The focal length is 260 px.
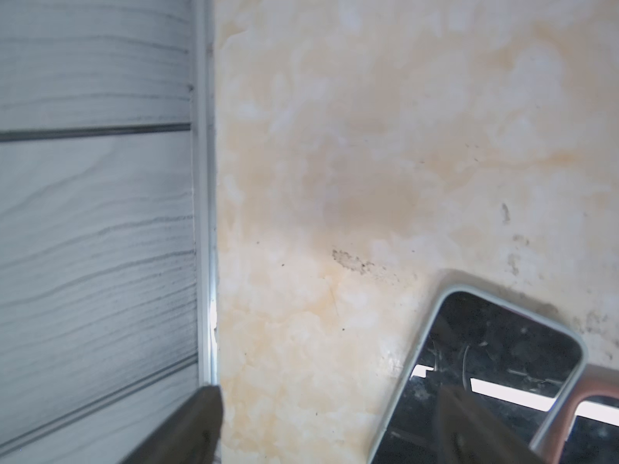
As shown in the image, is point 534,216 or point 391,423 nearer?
point 534,216

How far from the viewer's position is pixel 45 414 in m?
0.197

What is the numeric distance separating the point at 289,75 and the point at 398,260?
13.5 centimetres

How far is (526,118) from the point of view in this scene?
129 millimetres

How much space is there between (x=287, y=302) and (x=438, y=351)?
0.344 ft

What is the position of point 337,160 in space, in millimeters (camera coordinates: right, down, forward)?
(19, -43, 170)

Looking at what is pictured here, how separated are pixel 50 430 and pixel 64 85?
23.6 cm

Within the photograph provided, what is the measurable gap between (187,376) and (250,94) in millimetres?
271

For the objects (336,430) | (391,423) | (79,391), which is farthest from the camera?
(79,391)

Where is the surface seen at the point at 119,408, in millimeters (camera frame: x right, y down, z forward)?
(-170, 148, 233)

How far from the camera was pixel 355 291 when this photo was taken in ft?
0.564

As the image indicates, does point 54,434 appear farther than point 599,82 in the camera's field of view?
Yes

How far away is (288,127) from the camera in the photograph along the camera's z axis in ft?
0.600

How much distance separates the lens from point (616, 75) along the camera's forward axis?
0.115m

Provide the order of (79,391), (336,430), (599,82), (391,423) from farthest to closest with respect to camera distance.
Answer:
(79,391) > (336,430) > (391,423) > (599,82)

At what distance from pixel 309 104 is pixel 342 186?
0.056 metres

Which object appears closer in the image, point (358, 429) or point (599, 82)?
point (599, 82)

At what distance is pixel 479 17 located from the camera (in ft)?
0.443

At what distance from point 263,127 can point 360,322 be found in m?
0.145

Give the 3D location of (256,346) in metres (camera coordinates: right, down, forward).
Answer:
(-0.043, 0.088, 0.209)

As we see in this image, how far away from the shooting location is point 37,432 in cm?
19.4

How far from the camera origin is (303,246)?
0.185 metres

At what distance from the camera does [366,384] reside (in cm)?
17.4
